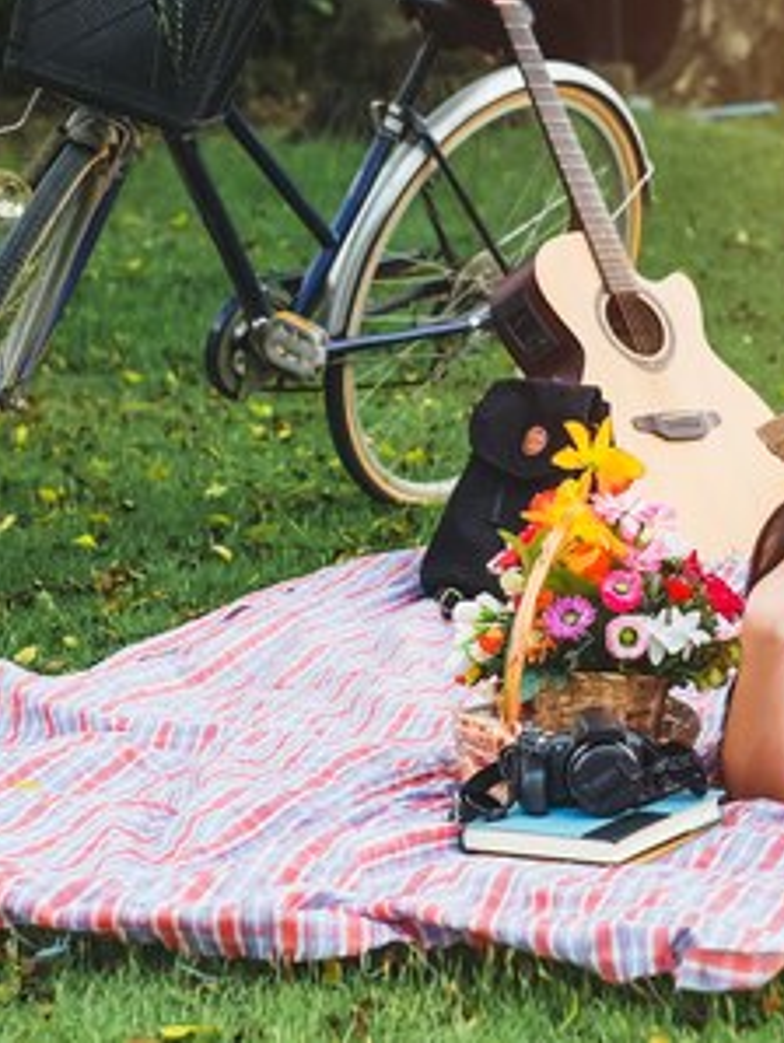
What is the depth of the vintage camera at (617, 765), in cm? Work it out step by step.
Opposite edges: (507, 802), (700, 754)
Physical size: about 32.1 cm
Size in pixels = sqrt((700 - 507)^2 + (802 - 754)^2) = 199 px
Focal length: about 2650 px
Depth = focal length * physical size / size in pixels = 2650 * 32.1 / 199 = 427.5 cm
